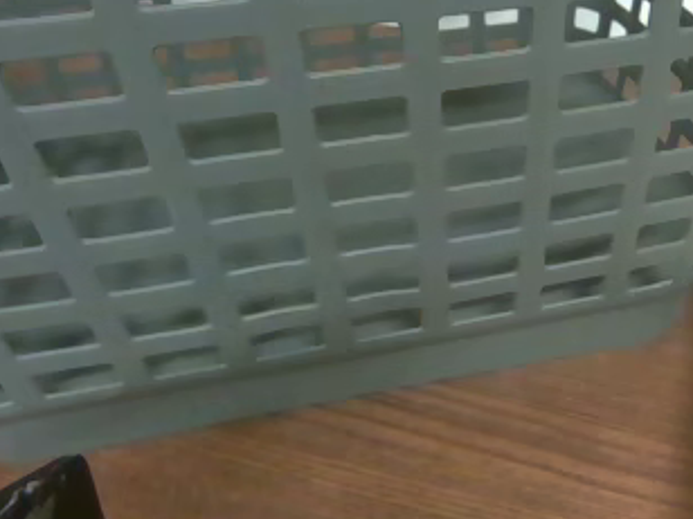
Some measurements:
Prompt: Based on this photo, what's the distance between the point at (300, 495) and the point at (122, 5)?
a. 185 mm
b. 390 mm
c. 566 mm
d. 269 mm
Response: a

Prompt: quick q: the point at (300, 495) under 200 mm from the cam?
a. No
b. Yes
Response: a

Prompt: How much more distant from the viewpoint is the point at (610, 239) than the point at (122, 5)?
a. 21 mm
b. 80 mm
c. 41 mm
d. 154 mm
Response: b

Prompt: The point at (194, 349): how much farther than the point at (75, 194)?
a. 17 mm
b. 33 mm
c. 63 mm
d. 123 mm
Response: c

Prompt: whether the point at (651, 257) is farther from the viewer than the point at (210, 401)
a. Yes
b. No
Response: b

